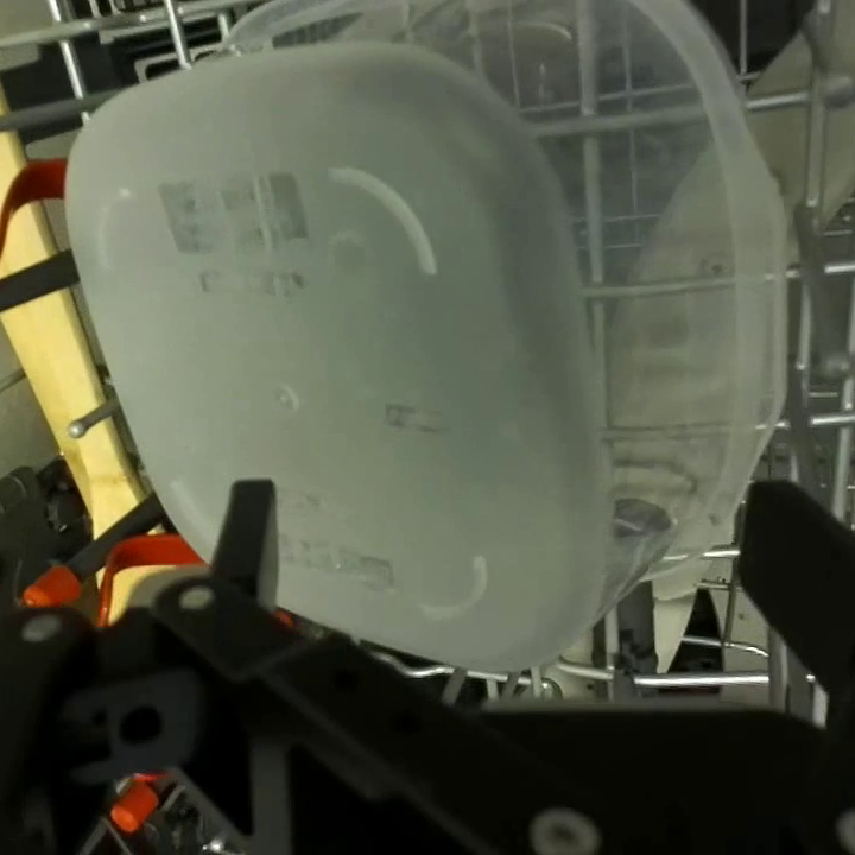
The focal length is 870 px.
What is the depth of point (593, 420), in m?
0.165
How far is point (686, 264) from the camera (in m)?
0.198
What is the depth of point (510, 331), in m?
0.158
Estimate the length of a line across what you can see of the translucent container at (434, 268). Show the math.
Physical size: about 16.4 cm
Opposite edges: (97, 334), (783, 334)
Size in pixels = 783 - 97 = 686 px
